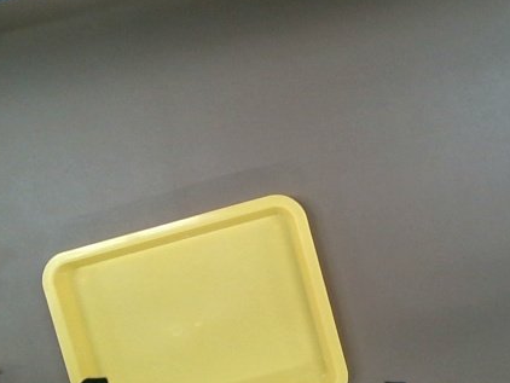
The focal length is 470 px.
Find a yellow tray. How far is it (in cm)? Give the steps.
Location: (202, 315)
Edge pixels: (66, 362), (325, 293)
Size in the image = sqrt((325 - 66)**2 + (362 - 293)**2) = 268 px
Actual size ~ 33.1 cm
Distance = focal length * actual size / size in the image = 470 * 33.1 / 268 = 58.0 cm
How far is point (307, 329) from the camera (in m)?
0.594
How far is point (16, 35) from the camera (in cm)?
59.1
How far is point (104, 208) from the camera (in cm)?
59.5
